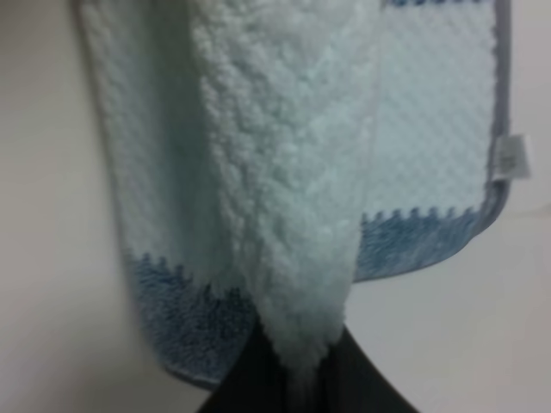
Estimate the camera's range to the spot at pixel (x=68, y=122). 0.213 meters.
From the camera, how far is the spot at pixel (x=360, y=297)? 0.272 meters.
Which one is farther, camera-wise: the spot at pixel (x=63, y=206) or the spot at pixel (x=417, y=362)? The spot at pixel (x=417, y=362).
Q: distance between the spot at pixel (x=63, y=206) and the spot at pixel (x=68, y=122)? 0.036 meters.
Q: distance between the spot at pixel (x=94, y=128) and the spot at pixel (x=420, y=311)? 0.189 meters.
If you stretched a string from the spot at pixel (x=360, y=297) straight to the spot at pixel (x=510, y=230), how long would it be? 0.088 meters.
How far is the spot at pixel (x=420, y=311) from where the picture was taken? 0.285 meters.
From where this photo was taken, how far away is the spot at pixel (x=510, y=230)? 0.280 meters.
